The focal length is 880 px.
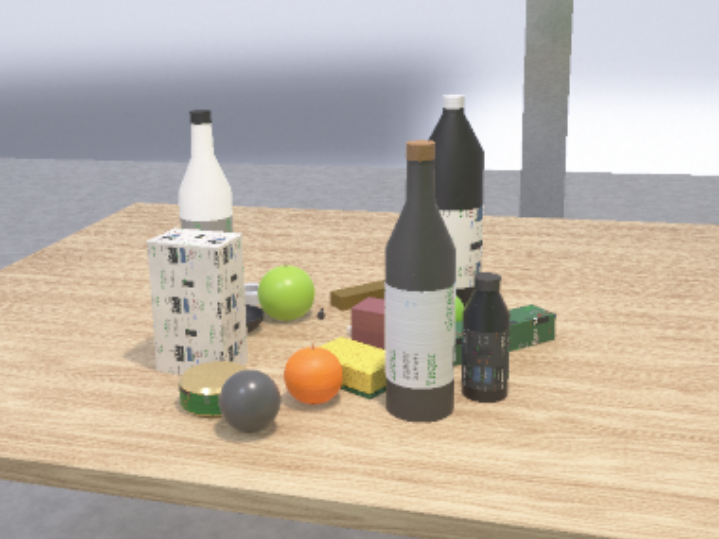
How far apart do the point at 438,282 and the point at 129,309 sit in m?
0.587

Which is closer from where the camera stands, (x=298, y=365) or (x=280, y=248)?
(x=298, y=365)

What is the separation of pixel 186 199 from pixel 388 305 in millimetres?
409

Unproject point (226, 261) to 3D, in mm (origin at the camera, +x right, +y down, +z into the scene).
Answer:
(-160, -9, 1043)

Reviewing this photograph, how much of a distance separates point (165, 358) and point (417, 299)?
1.153 ft

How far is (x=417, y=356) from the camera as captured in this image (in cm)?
94.8

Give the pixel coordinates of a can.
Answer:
[205, 386]

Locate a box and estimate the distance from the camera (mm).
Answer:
[197,299], 1049 mm

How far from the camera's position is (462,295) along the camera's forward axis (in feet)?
4.210

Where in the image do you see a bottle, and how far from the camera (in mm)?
[420,299], 928 mm

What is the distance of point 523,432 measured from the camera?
0.951m

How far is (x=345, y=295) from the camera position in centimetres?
130.7

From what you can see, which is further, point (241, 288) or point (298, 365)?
point (241, 288)

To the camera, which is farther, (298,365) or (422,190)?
(298,365)

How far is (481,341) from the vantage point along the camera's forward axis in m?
0.995

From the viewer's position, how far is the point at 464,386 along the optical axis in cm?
102.8

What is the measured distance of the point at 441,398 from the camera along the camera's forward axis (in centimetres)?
96.9

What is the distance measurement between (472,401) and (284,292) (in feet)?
1.098

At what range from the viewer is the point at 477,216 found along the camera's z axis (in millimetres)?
1262

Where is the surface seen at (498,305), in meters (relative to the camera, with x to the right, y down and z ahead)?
(0.154, 0.040, 0.992)
